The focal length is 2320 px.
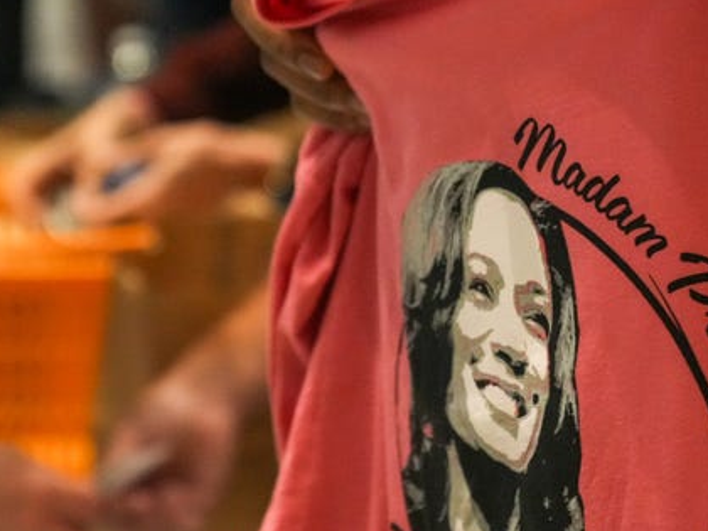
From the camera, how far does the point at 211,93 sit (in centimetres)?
307

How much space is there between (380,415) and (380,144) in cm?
18

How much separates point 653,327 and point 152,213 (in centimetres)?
138

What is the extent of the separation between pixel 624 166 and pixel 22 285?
5.65 feet

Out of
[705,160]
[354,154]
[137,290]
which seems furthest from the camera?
[137,290]

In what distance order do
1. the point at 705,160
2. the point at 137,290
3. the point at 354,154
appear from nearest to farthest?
the point at 705,160 < the point at 354,154 < the point at 137,290

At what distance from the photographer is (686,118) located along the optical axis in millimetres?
1220

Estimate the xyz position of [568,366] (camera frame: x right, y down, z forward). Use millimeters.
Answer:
(118, 56, 1301)

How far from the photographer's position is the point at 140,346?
8.17 feet

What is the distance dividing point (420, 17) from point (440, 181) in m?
0.10

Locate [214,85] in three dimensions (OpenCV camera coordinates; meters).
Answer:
(-0.18, -0.24, 3.07)

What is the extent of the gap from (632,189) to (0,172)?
2.19 m

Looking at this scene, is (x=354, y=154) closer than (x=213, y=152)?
Yes

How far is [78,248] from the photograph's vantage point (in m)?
2.77

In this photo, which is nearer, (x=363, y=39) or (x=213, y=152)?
(x=363, y=39)

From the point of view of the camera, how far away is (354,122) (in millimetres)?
1444

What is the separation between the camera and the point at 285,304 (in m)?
1.50

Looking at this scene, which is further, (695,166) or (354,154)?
(354,154)

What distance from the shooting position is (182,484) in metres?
2.42

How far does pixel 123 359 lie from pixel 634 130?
132 cm

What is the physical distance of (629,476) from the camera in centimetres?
128

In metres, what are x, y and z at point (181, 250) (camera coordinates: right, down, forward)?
(-0.19, -0.02, 2.51)

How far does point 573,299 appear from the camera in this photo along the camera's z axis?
1288 millimetres
